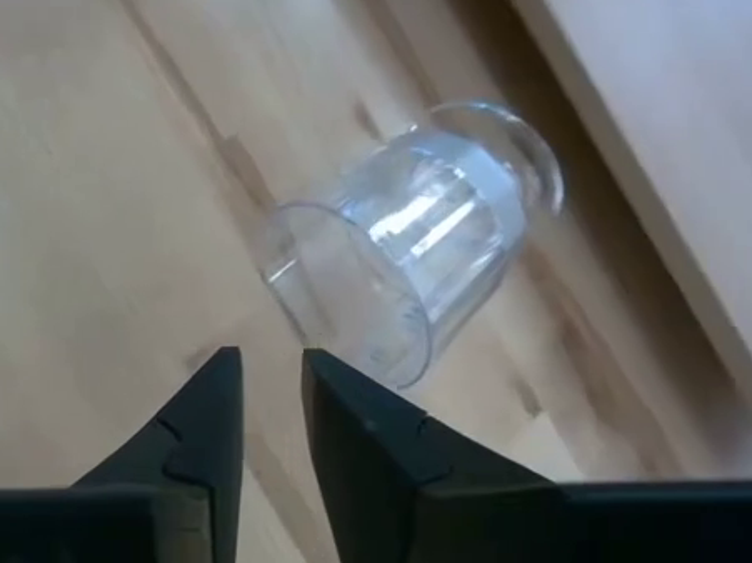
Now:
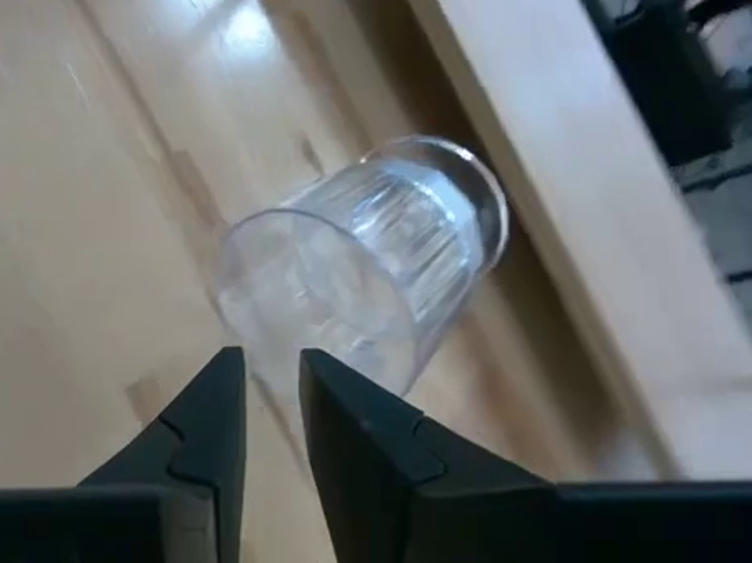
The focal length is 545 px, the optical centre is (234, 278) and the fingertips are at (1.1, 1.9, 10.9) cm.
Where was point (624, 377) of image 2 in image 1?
[732, 344]
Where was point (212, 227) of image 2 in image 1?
[259, 204]
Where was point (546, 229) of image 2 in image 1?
[635, 178]
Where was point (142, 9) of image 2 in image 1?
[192, 5]
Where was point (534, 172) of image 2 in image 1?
[625, 126]
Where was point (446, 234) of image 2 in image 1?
[475, 212]
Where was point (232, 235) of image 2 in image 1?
[275, 217]
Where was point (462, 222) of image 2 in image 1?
[496, 197]
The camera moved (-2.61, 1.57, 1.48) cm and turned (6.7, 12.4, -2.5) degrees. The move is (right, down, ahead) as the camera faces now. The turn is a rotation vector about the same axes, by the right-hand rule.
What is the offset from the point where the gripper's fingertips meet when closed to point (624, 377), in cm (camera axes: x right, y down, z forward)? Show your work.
In image 1: (732, 344)
Lens distortion: small
Without the rotation = (732, 344) rotated by (-6.7, -12.4, 2.5) degrees = (552, 412)
Shift in x = 552 − 624 = -72 px
Pixels from centre = 552 − 234 = 318 px
Depth = (focal length × move right − pixels from centre × move ahead) / shift = (545 × (-2.61) − 318 × 1.48) / (-72) = (-1422.45 − 470.64) / (-72) = -1893.09 / (-72) = 26.3 cm
Right of the camera ≈ 19.1 cm
Down from the camera ≈ 4.8 cm
Offset = (right, down, depth) − fingertips = (19.1, 4.8, 26.3) − (1.1, 1.9, 10.9) = (18.0, 2.9, 15.4) cm
Between the fingers? no
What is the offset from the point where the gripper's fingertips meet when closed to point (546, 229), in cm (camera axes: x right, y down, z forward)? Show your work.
In image 1: (635, 178)
Lens distortion: small
Without the rotation = (635, 178) rotated by (-6.7, -12.4, 2.5) degrees = (475, 264)
Shift in x = 475 − 546 = -71 px
Pixels from centre = 475 − 234 = 241 px
Depth = (focal length × move right − pixels from centre × move ahead) / shift = (545 × (-2.61) − 241 × 1.48) / (-71) = (-1422.45 − 356.68) / (-71) = -1779.13 / (-71) = 25.1 cm
Right of the camera = (x − centre x) × depth / focal length = (546 − 234) × 25.1 / 545 = 14.4 cm
Down from the camera = (y − centre y) × depth / focal length = (229 − 278) × 25.1 / 545 = -2.3 cm
Offset = (right, down, depth) − fingertips = (14.4, -2.3, 25.1) − (1.1, 1.9, 10.9) = (13.3, -4.2, 14.2) cm
Between the fingers? no
